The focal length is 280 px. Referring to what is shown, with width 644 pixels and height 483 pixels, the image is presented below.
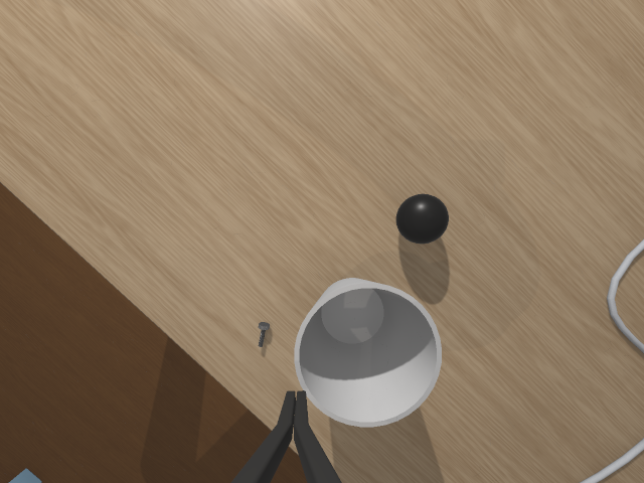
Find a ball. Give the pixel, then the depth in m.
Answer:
[422,218], 0.207 m

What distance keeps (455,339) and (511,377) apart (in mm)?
63

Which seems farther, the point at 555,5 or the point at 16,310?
the point at 16,310

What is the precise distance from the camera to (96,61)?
23.8cm

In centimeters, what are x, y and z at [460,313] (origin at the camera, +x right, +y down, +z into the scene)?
(12.3, 6.4, 25.1)

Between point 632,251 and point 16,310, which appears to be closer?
point 632,251

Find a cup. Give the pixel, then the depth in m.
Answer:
[367, 353], 0.231 m

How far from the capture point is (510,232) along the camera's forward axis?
24.7 centimetres

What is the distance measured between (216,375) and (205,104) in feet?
0.78

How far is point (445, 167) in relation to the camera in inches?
9.59

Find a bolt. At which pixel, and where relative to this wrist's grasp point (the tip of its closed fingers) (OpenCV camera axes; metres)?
(263, 330), offset (-0.037, -0.007, 0.093)

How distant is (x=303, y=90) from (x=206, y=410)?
119.5 centimetres

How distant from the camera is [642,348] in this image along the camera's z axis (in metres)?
0.25

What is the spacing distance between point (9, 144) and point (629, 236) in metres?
0.54

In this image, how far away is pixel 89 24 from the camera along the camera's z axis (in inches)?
9.28

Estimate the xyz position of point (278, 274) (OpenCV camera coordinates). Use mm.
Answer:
(-38, 29, 248)

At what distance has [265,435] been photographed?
106.8 cm

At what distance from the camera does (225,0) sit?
0.771 ft

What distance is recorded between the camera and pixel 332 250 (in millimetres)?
247

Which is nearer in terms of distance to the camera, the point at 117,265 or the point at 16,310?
the point at 117,265
